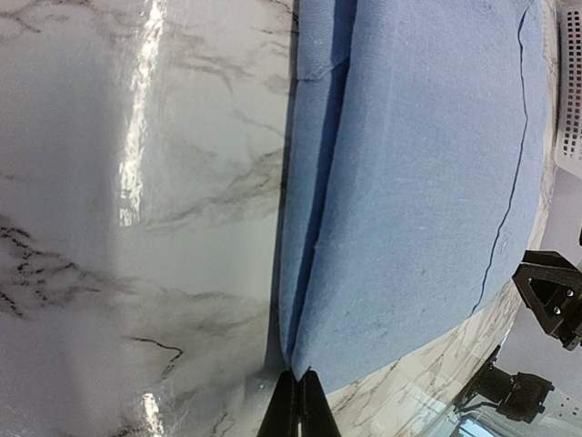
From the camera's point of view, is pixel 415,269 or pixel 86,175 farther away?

Pixel 415,269 is more distant.

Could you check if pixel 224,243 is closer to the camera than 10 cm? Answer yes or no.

Yes.

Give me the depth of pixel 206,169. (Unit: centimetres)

It's about 6.4 cm away.

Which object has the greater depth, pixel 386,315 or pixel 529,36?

Pixel 529,36.

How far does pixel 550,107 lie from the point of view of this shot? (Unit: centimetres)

I'd say 29.3 cm.

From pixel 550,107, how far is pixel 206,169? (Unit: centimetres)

Roughly 45.0 cm in a straight line.

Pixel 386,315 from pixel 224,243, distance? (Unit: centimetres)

About 8.1 cm apart.

